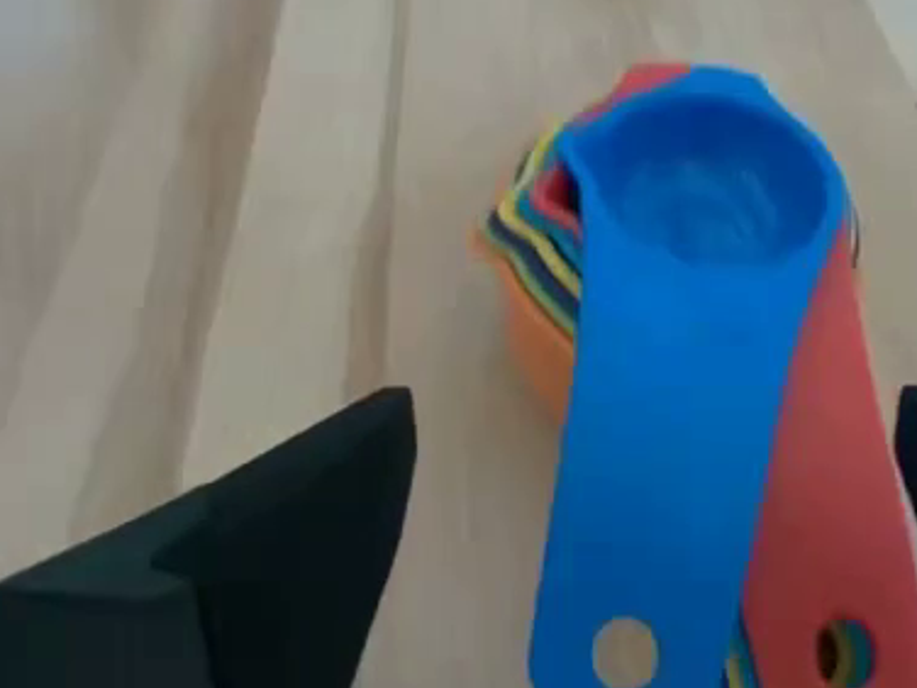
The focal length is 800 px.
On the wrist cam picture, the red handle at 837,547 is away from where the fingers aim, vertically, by three centimetres down.
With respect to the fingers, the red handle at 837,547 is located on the right.
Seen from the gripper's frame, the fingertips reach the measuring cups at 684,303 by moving one centimetre right, zero centimetres up and three centimetres forward.
